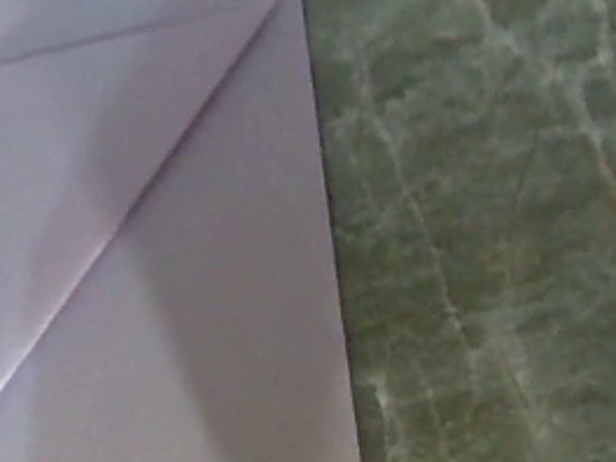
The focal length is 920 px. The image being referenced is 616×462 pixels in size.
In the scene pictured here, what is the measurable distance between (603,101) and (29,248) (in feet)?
0.197

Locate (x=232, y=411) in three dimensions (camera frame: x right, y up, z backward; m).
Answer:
(-0.008, -0.020, -0.097)

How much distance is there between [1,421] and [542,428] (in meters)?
0.060

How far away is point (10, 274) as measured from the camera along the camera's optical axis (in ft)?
0.329

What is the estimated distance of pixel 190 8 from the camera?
0.093 m

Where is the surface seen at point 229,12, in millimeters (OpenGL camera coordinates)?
(-8, 22, -93)

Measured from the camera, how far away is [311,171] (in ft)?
0.305

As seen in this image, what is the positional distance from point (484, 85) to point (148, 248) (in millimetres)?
37

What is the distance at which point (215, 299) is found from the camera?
96 mm

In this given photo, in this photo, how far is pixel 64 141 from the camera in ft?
0.319

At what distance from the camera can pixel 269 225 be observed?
0.094m

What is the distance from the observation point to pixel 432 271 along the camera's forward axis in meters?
0.092

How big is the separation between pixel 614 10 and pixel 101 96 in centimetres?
5.0

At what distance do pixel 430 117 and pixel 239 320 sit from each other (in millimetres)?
28

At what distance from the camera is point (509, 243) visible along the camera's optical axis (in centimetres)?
9.0

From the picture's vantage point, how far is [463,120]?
9.0 cm

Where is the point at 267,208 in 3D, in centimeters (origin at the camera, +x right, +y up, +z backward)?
(-0.4, 0.2, -9.4)
